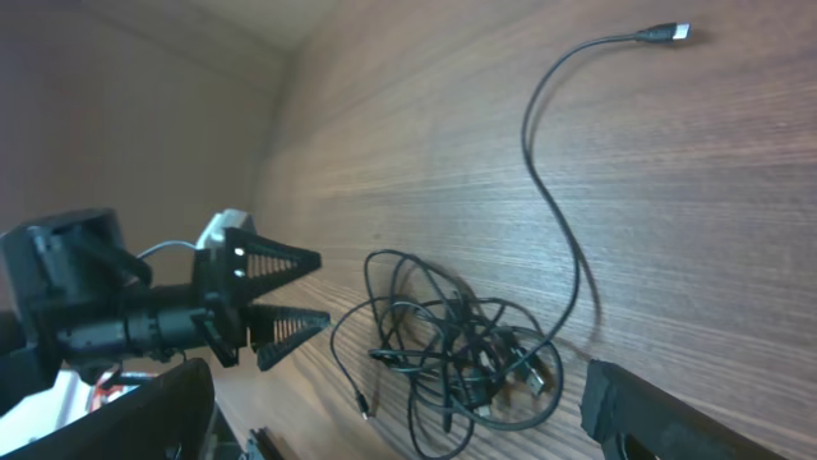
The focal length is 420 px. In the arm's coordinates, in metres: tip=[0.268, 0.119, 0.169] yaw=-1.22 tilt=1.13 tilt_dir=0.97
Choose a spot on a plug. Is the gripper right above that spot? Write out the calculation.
Plug: pixel (670, 32)
Spot straight below the gripper: (693, 393)
Error right in the image ~ 0.037 m (measured parallel to the ground, though from here the point appears left of the landing spot)
Error up in the image ~ 0.200 m
Image right, in the arm's axes = (cos(yaw), sin(yaw)) = (cos(-1.22), sin(-1.22)) = (0.344, -0.939)
Image up, in the arm's axes = (-sin(yaw), cos(yaw)) = (0.939, 0.344)
Move = error right * image right + error up * image up = 0.037 * (0.344, -0.939) + 0.200 * (0.939, 0.344) = (0.201, 0.034) m
New position = tip + move = (0.268, 0.119) + (0.201, 0.034) = (0.469, 0.153) m
Length of the move = sqrt(0.201**2 + 0.034**2) = 0.204 m
Lined up (within 0.02 m)? 0.204 >= 0.02, so no
